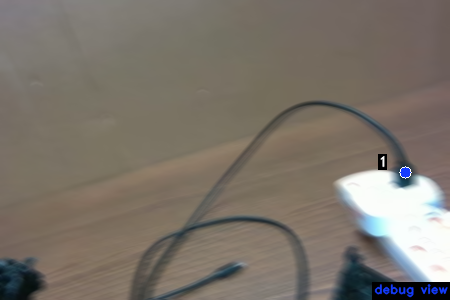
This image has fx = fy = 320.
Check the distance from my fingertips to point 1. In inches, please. 10.4in
